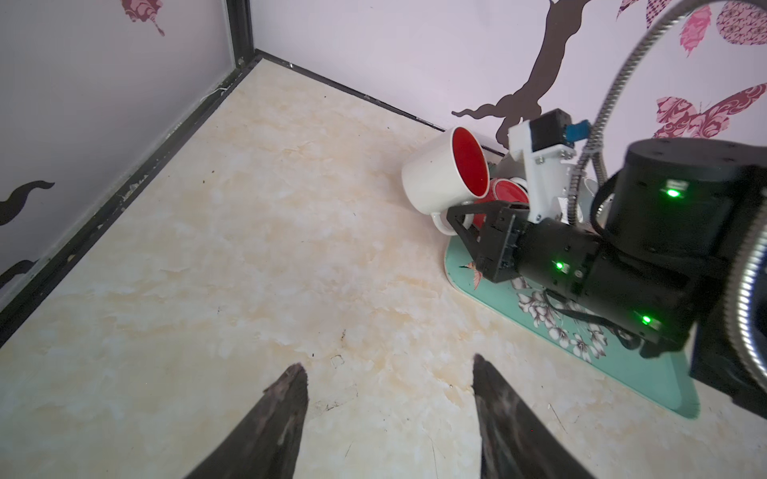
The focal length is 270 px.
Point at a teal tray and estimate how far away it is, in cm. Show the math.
Position in the image: (659, 380)
Endpoints: (444, 263), (696, 392)
Size in the image = sqrt((696 - 444)^2 + (392 - 263)^2) = 283 px
True size: about 44.4 cm
Depth = focal length * true size / size in the image = 270 * 44.4 / 283 = 42.4 cm
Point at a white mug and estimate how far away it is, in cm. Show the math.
Position in the image: (446, 175)
Endpoints: (419, 210), (479, 145)
Size in the image = sqrt((479 - 419)^2 + (210 - 145)^2) = 88 px
True size: about 11.0 cm
Depth = focal length * true size / size in the image = 270 * 11.0 / 88 = 33.8 cm
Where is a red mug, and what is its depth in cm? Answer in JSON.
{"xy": [504, 190], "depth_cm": 40.5}
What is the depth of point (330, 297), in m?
0.342
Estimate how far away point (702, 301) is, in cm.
16.6
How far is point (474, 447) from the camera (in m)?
0.303
